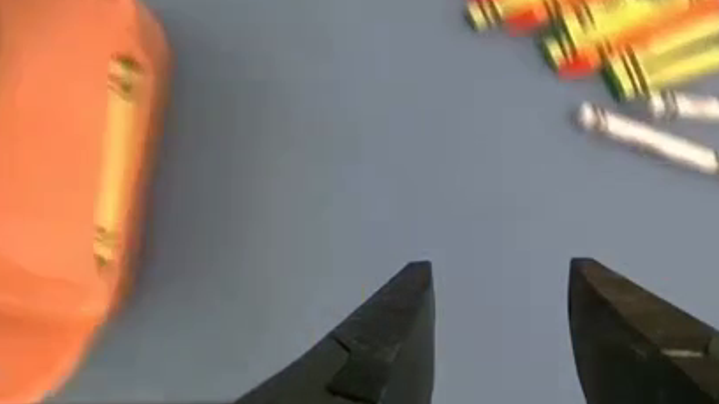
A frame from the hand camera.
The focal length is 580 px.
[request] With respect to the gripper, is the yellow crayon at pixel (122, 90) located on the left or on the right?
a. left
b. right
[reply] a.
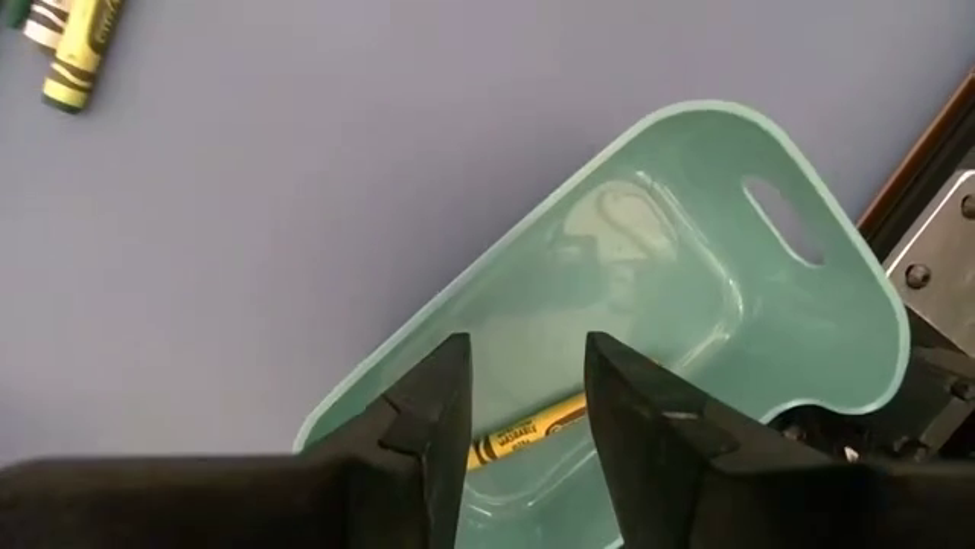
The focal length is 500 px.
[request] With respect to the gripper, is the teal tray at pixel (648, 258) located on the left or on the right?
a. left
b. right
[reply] b.
